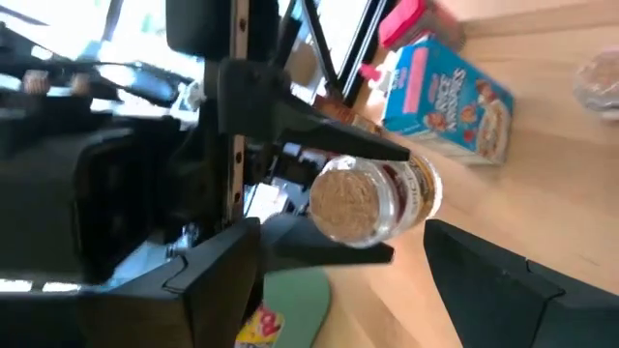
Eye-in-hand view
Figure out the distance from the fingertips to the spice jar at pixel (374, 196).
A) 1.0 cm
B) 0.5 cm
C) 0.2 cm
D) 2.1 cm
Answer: D
